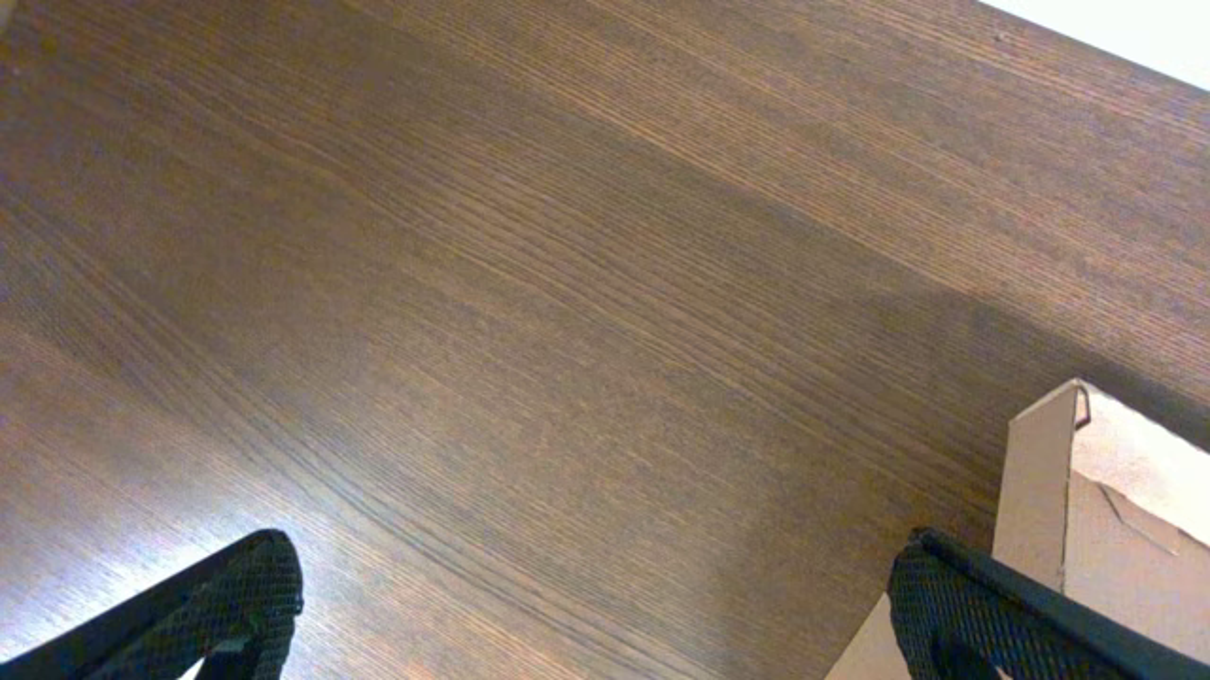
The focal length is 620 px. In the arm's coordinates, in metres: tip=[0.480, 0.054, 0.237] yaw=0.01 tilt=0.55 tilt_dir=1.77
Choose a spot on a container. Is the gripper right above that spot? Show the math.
Container: pixel (1116, 510)
Going straight down, the gripper lands at: (655, 438)
Error right in the image ≈ 0.227 m
Error up in the image ≈ -0.031 m
Image right, in the arm's axes = (cos(yaw), sin(yaw)) = (cos(0.01), sin(0.01)) = (1.000, 0.010)
Image up, in the arm's axes = (-sin(yaw), cos(yaw)) = (-0.010, 1.000)
Move = error right · image right + error up · image up = 0.227 · (1.000, 0.010) + (-0.031) · (-0.010, 1.000) = (0.227, -0.029) m
New position = tip + move = (0.480, 0.054) + (0.227, -0.029) = (0.707, 0.025) m
Distance to move = √(0.227² + (-0.029)²) = 0.229 m
Lined up (within 0.02 m)? 0.229 ≥ 0.02, so no
